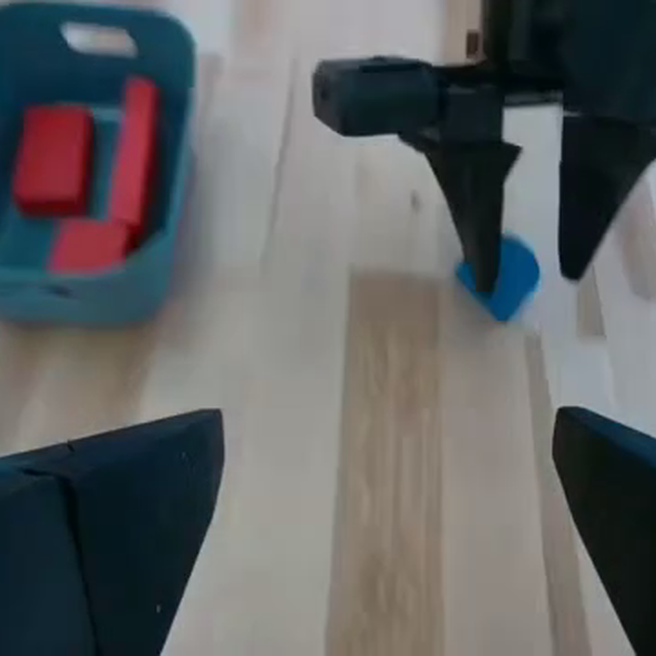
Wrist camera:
Operator: I'm curious, is the red bar @ column 51, row 164 wider than 47 millimeters? Answer in JSON.
Robot: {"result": false}
Operator: In the image, should the red bar @ column 51, row 164 move up or down to reach the blue block @ column 518, row 279? Answer in JSON.
Robot: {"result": "down"}
Operator: To reach the red bar @ column 51, row 164, which way would the blue block @ column 518, row 279 need to slide across the image, right or left? Answer in JSON.
Robot: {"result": "left"}
